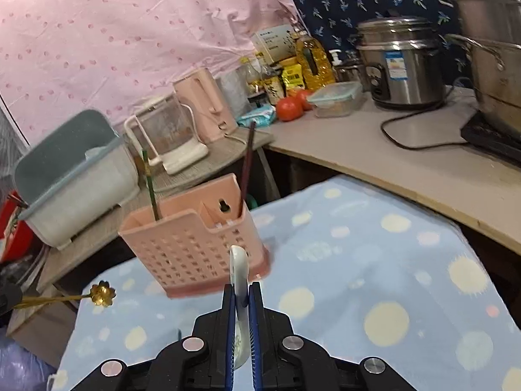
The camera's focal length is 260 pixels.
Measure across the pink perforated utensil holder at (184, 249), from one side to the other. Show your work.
Real span ≈ 15.9 cm
Edge pixels: (176, 195), (211, 291)
Span in pixels = sqrt((211 - 176)^2 + (291 - 195)^2) = 102 px
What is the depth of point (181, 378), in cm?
6.0
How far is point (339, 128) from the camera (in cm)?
62.2
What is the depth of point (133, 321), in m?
0.42
